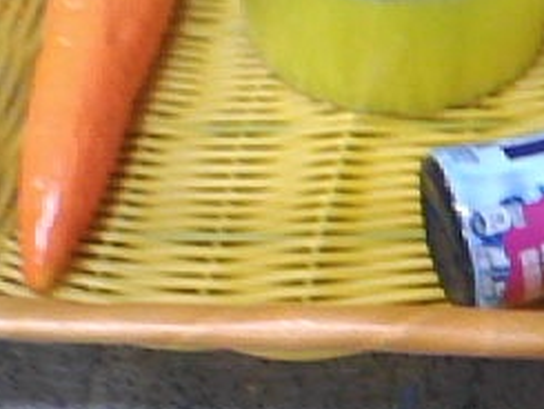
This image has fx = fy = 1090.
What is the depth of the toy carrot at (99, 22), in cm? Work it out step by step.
True size ≈ 3.7 cm
Endpoints: (46, 10), (162, 38)
Size in pixels = √((162 − 46)² + (38 − 10)²) = 119 px
Distance from the camera = focal length × true size / size in pixels = 1090 × 3.7 / 119 = 33.9 cm
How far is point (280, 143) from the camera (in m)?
0.353
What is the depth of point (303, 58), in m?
0.349
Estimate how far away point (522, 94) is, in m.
0.363
